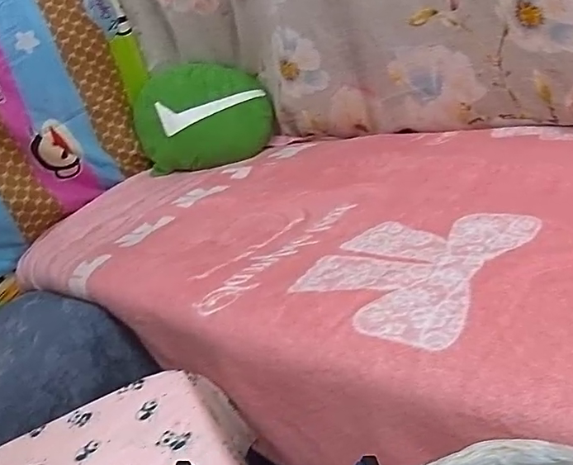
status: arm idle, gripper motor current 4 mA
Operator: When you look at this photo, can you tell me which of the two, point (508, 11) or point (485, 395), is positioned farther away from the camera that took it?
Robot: Point (508, 11)
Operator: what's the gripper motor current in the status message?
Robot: the gripper motor current is 4 mA.
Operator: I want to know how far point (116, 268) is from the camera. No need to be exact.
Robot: 0.79m
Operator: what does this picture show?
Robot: it shows a bed covered in pink fabric with a white bow design, with a green pillow bearing a white check mark at the back, floral fabric behind it, and a panda-print item and a dark grey cushion-like shape in front.
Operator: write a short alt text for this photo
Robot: a bed with a pink bow-patterned cover and a round green pillow, in front of floral fabric.
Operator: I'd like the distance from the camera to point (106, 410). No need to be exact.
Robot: 0.52m
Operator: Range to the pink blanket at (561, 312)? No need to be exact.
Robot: 0.40m
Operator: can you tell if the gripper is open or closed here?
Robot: no, not enough of the gripper is in view to tell whether it's open or closed.
